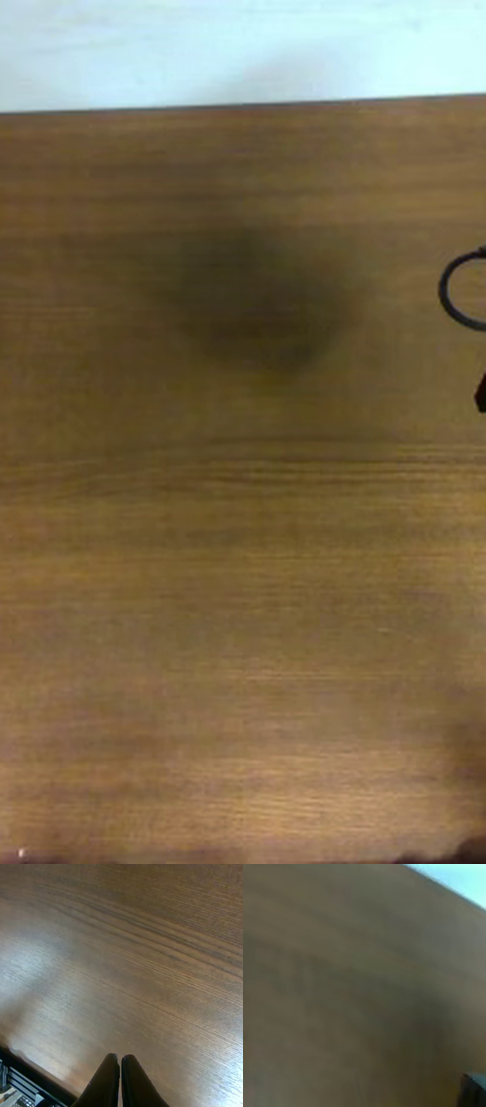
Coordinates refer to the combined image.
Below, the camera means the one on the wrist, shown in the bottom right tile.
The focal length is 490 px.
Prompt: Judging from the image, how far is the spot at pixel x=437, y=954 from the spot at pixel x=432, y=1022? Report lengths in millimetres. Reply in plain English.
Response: The vector from the spot at pixel x=437, y=954 to the spot at pixel x=432, y=1022 has a length of 81 mm.

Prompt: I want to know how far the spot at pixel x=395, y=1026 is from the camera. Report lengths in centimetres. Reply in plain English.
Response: The camera is separated from the spot at pixel x=395, y=1026 by 49.1 cm.

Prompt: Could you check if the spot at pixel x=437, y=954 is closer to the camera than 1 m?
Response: Yes.

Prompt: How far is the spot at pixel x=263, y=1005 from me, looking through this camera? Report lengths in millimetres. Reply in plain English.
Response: The spot at pixel x=263, y=1005 sits 377 mm from the camera.

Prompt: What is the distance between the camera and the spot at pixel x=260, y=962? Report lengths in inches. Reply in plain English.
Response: Measured from the camera, the spot at pixel x=260, y=962 is 15.1 in away.

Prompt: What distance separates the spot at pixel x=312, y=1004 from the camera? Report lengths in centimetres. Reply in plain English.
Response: From where the picture was taken, the spot at pixel x=312, y=1004 is about 41.7 cm away.

